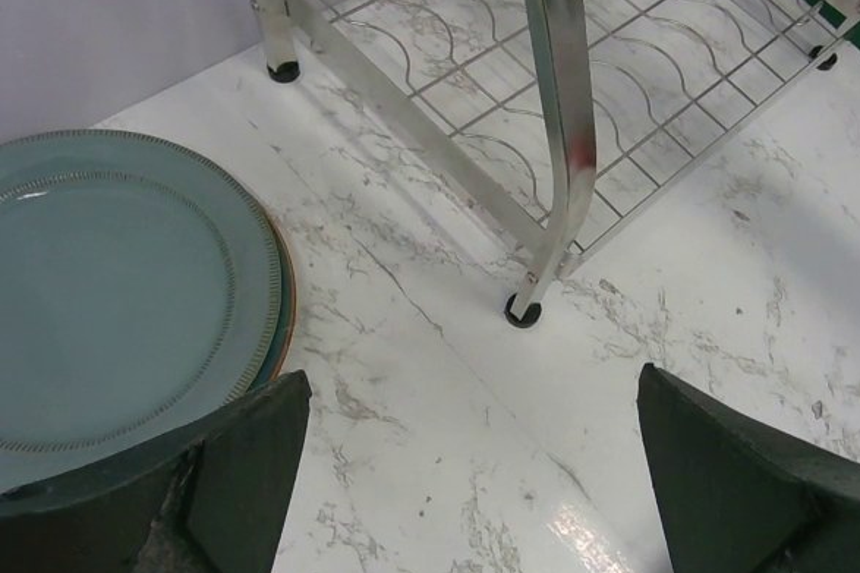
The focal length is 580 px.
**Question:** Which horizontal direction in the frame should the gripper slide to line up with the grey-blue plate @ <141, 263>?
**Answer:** left

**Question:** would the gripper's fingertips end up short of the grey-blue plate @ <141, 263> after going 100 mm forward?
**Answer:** yes

